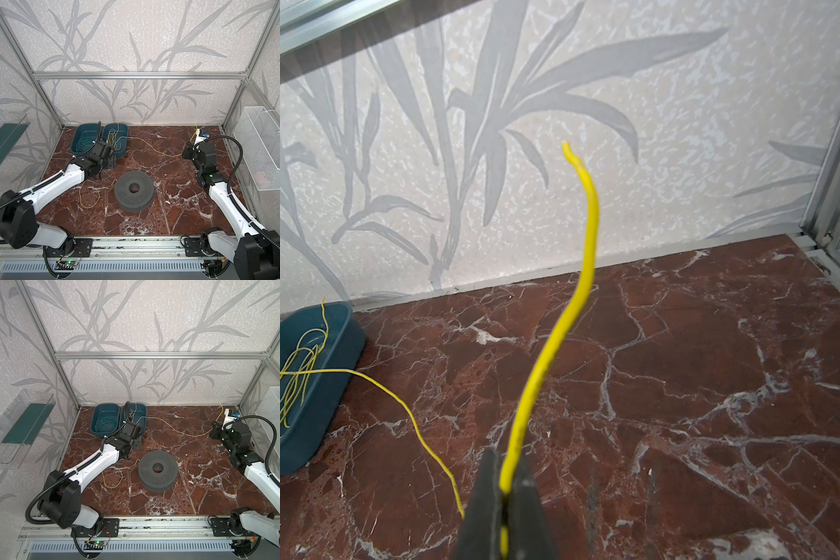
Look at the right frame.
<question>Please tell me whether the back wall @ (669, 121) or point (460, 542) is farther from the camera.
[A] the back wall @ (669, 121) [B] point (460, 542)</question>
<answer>[A]</answer>
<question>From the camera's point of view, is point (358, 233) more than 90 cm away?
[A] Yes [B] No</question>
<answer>[B]</answer>
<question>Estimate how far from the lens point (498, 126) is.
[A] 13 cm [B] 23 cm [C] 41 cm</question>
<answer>[C]</answer>
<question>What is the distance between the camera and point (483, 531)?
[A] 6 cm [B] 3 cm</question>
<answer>[A]</answer>
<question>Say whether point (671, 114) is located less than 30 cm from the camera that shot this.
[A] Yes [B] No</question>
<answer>[B]</answer>
